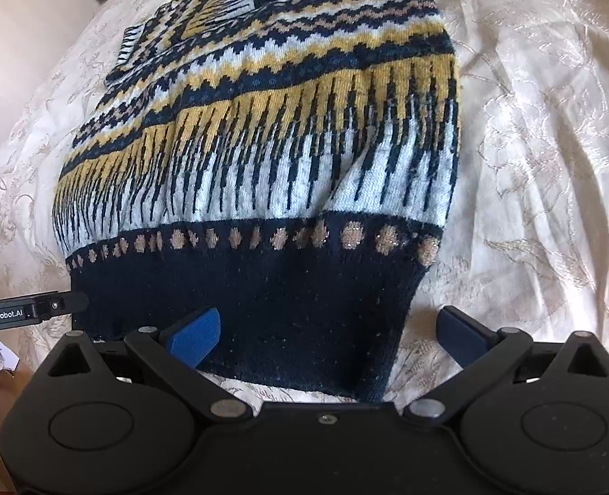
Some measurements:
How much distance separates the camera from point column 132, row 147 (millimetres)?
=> About 250 millimetres.
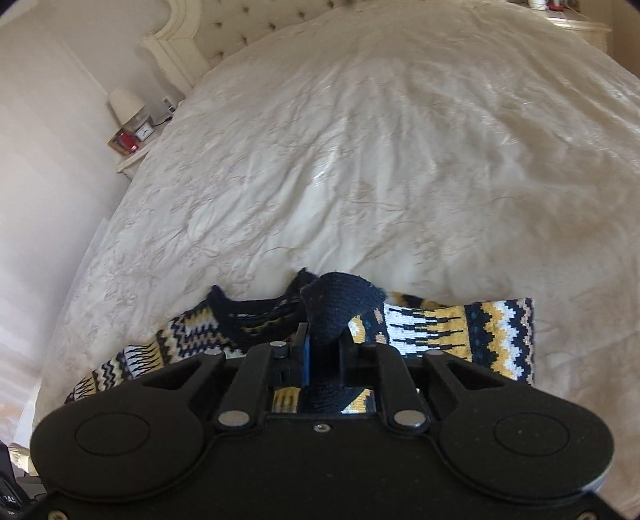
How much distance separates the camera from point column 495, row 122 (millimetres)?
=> About 407 millimetres.
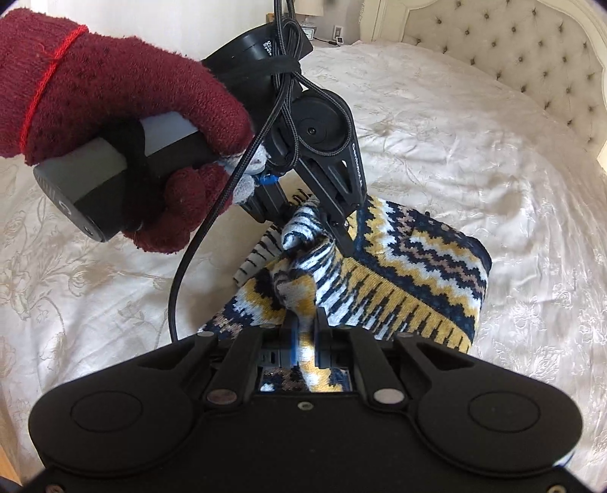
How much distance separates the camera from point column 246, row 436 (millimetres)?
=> About 45 millimetres.
